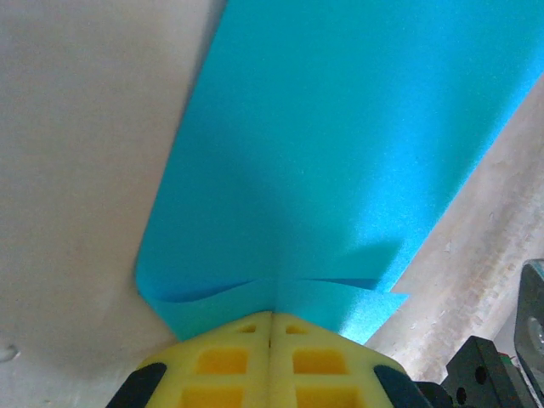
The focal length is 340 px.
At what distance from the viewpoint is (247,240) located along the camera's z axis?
0.074m

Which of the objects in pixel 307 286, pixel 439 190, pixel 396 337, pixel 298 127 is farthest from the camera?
pixel 396 337

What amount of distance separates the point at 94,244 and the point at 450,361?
16.1cm

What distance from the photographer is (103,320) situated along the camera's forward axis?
61 mm

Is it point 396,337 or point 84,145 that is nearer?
point 84,145

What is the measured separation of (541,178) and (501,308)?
26.4cm

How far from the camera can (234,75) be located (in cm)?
5.4

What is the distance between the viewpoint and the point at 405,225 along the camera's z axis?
4.57 inches

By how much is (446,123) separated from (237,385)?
92 mm

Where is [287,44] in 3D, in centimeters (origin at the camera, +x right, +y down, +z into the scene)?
(0.4, -2.8, 5.7)

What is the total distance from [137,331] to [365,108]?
68mm

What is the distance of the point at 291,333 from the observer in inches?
3.12

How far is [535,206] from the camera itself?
0.890ft

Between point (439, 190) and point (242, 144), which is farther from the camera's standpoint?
point (439, 190)

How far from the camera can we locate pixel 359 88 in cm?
7.1

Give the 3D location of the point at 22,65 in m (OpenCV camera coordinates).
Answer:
(-0.029, -0.017, 0.039)

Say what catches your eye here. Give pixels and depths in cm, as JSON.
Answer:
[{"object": "paper", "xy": [340, 153], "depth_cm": 7.8}]

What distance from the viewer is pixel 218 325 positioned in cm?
8.1
